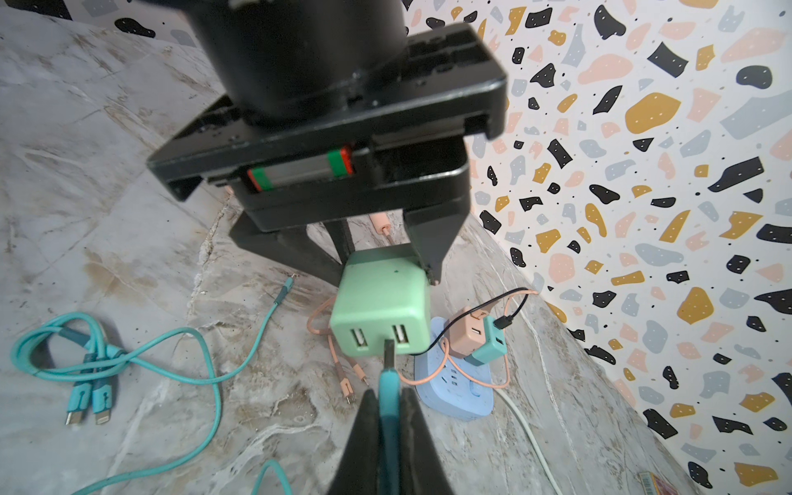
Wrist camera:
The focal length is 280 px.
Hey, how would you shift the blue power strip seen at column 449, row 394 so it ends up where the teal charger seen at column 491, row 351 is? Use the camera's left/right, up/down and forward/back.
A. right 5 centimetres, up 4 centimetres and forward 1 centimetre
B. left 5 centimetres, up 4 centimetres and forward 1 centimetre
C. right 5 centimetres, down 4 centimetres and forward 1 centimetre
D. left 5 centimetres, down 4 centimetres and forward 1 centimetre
A
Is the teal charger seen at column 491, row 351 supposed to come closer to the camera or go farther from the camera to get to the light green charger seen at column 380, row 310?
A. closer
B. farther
A
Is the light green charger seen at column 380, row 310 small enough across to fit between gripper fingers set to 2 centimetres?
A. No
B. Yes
A
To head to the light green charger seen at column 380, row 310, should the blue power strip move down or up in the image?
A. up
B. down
A
